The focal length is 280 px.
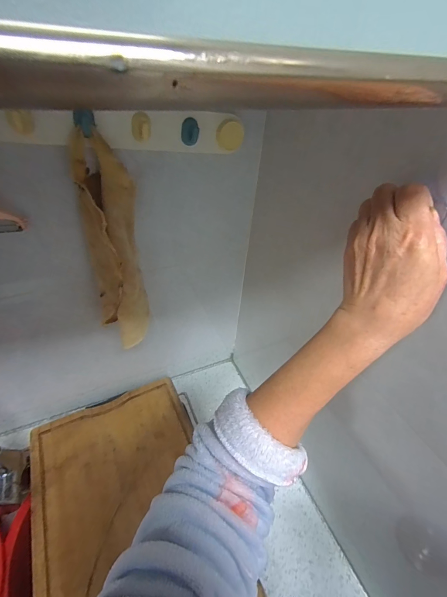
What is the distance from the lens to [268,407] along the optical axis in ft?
0.892

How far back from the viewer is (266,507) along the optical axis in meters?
0.283

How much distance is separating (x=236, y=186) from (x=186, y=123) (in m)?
0.139

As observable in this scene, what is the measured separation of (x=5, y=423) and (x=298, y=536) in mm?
639

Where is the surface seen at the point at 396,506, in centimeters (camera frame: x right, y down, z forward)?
(34.3, 41.3, 56.4)

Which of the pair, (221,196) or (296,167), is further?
(221,196)

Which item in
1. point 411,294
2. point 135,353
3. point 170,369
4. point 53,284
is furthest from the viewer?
point 170,369

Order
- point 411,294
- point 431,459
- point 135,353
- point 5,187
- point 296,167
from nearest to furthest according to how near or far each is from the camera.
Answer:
point 411,294 → point 431,459 → point 5,187 → point 296,167 → point 135,353

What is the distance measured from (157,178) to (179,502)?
1.300ft

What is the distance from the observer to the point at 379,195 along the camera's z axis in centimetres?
23.9

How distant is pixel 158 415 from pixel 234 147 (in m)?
0.562

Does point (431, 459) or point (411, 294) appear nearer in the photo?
point (411, 294)

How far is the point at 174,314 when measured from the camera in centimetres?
61.3

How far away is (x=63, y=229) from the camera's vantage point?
1.371 ft

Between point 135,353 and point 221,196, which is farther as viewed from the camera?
point 135,353

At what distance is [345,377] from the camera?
0.803 feet

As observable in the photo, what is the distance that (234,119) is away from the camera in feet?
1.288

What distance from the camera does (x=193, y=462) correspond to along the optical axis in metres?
0.284

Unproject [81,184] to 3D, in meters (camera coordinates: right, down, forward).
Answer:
(-0.180, -0.145, 0.356)

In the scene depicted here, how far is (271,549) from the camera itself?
1.668 feet

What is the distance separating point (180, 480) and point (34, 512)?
0.416 metres

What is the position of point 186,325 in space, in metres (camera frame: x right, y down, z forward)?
(-0.086, 0.063, 0.654)

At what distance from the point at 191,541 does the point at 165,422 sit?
16.98 inches
